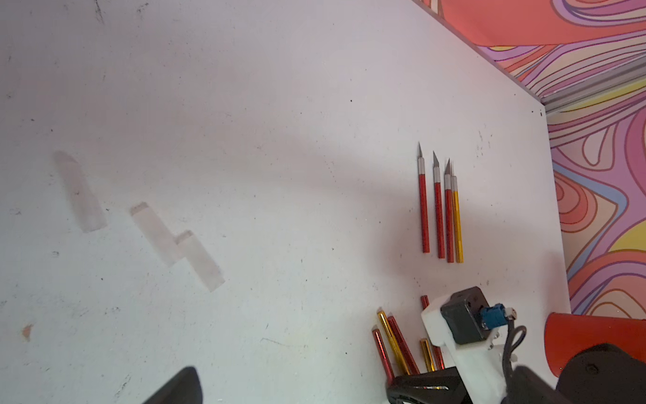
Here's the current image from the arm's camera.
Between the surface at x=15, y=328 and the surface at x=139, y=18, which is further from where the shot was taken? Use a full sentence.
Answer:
From the camera's viewpoint, the farther of the surface at x=139, y=18 and the surface at x=15, y=328 is the surface at x=139, y=18.
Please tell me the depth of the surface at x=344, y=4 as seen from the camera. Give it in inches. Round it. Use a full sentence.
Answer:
As far as I can tell, the surface at x=344, y=4 is 15 inches from the camera.
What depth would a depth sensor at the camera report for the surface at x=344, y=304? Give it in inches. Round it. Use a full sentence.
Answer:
Along the camera's viewing axis, the surface at x=344, y=304 is 12 inches out.
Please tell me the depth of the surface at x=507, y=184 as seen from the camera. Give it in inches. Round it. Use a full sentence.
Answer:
The distance between the camera and the surface at x=507, y=184 comes out to 21 inches.
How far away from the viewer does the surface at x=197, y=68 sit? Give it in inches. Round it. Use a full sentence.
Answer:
From where the picture was taken, the surface at x=197, y=68 is about 11 inches away.
